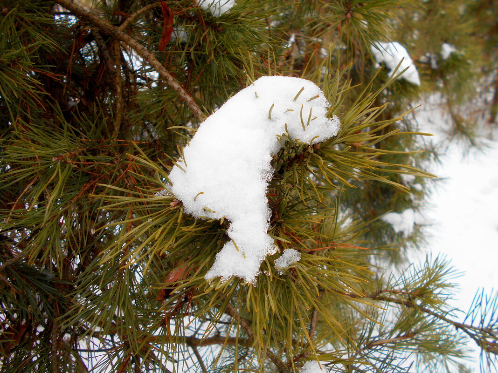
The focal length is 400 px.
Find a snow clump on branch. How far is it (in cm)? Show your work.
Pixel: (247, 166)
Edges: (205, 277), (286, 77)
Size in the image = sqrt((286 - 205)^2 + (277 - 77)^2) = 216 px
Actual size ≈ 14.0 cm
Depth = focal length * actual size / size in the image = 400 * 14.0 / 216 = 25.9 cm
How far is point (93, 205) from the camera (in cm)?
35.5
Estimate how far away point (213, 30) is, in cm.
35.7
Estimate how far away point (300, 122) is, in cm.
26.4
